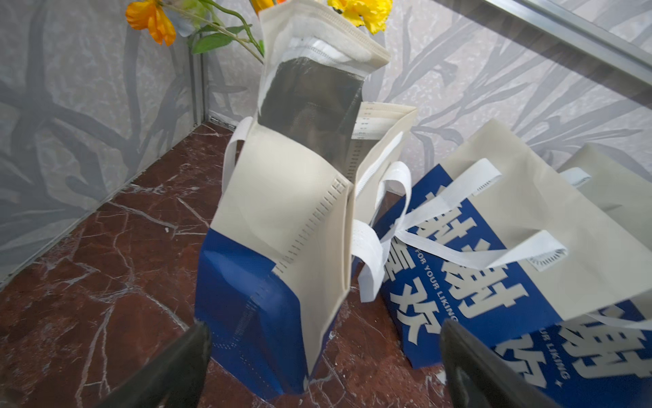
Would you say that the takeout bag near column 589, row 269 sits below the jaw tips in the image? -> no
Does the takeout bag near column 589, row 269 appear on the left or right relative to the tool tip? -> right
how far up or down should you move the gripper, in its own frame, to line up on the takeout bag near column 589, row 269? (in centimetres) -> down by 4.8
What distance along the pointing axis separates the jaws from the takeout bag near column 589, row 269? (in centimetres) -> 8.9
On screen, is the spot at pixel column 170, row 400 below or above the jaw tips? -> below
